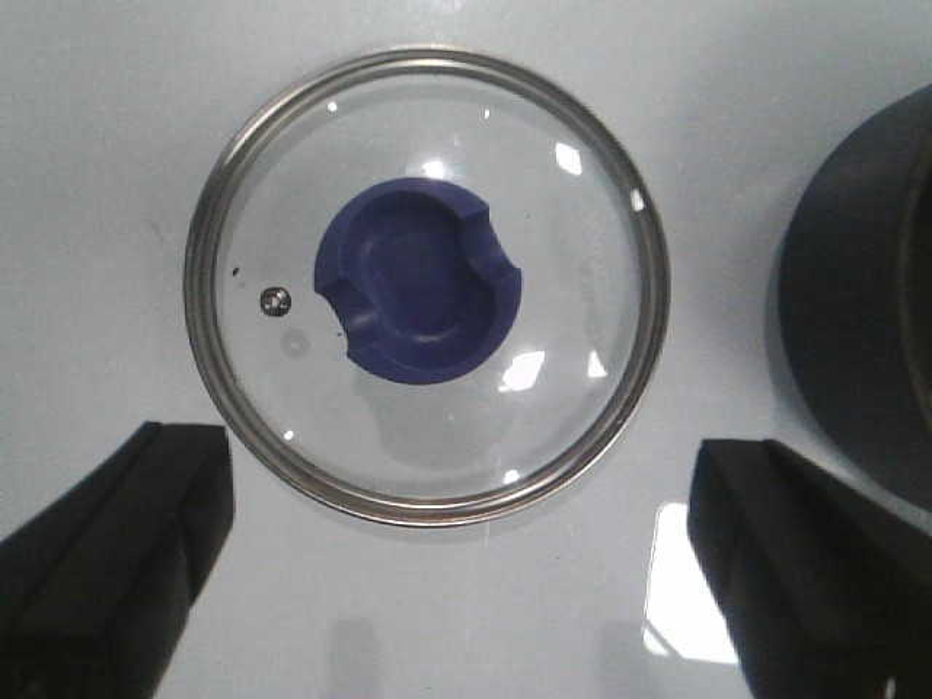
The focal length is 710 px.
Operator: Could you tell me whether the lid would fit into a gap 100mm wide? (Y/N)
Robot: N
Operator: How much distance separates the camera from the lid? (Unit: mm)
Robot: The depth at the lid is 212mm.
